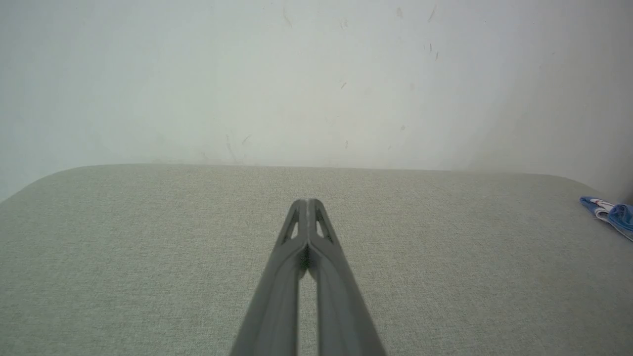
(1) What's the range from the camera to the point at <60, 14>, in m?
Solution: 0.390m
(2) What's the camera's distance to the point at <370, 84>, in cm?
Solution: 49.9cm
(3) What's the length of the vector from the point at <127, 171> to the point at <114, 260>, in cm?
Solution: 21.4cm
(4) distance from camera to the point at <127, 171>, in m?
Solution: 0.388m
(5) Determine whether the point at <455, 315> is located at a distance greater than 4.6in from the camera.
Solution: yes
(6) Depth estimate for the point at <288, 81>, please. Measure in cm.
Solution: 48.5cm
